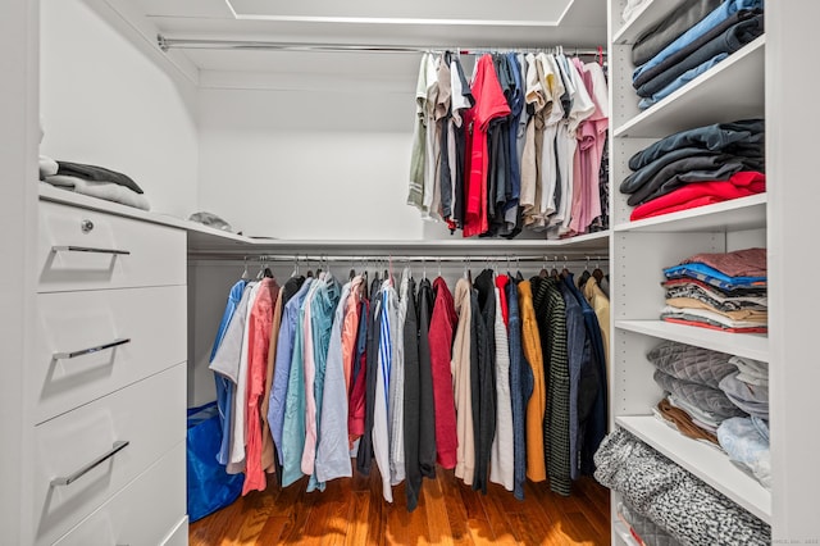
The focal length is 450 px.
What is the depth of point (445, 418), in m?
1.62
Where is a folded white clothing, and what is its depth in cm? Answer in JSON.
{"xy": [101, 191], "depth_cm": 104.6}
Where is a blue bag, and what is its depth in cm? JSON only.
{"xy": [206, 464], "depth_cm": 169.7}
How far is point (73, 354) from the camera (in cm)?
92.7
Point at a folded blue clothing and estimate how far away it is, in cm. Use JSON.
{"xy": [707, 140], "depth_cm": 112.7}
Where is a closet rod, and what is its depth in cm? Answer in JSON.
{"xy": [349, 46], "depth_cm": 187.8}
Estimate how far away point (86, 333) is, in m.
0.97
